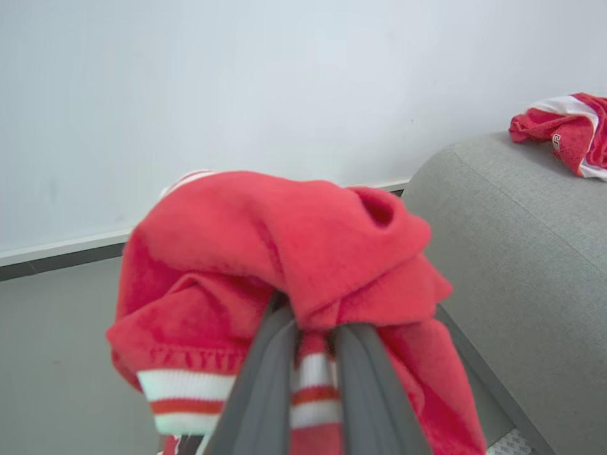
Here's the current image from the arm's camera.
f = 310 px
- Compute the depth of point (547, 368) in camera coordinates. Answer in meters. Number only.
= 0.390
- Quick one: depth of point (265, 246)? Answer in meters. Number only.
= 0.090
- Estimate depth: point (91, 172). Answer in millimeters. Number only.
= 554
